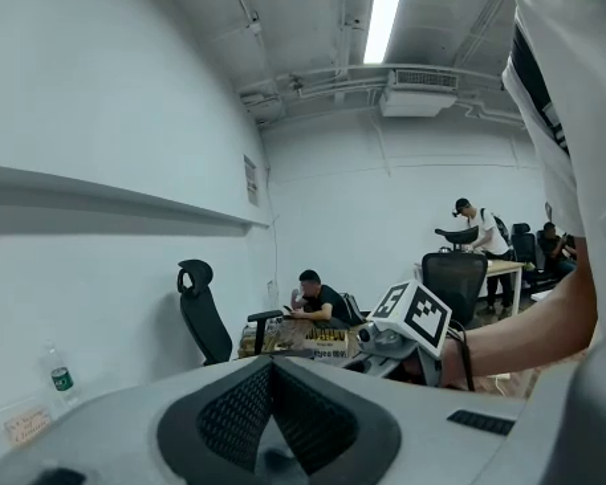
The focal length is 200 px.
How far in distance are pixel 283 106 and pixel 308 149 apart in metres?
0.619

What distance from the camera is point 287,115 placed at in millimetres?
2470

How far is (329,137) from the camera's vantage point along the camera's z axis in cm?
251.6

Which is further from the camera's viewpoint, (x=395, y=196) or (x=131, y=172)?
(x=395, y=196)

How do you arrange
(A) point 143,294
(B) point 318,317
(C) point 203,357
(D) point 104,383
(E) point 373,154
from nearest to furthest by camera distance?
1. (D) point 104,383
2. (A) point 143,294
3. (C) point 203,357
4. (B) point 318,317
5. (E) point 373,154

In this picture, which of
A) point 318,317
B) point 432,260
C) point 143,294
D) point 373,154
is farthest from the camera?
point 373,154

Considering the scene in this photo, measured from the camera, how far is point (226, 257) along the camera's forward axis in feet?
5.247

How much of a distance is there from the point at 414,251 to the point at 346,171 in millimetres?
1331

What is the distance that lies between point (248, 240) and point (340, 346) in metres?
1.389

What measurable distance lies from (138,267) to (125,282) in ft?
0.351

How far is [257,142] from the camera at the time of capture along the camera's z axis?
7.750 ft

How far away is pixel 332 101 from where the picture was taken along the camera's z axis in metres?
2.444

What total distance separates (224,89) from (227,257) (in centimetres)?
159.3

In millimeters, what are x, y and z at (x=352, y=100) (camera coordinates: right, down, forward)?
(712, -1919, 2443)

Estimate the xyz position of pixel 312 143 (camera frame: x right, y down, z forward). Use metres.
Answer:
(0.147, -1.294, 2.528)

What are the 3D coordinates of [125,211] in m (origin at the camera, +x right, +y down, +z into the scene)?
(-0.805, -0.162, 0.703)

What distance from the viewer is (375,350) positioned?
0.222m

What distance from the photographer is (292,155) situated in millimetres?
2543

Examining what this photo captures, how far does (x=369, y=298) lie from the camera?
2548 mm

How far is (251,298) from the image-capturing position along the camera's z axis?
1.982 m

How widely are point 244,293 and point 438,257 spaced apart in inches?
68.06

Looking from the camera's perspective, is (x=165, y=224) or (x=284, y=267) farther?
(x=284, y=267)

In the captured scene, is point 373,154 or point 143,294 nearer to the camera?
point 143,294
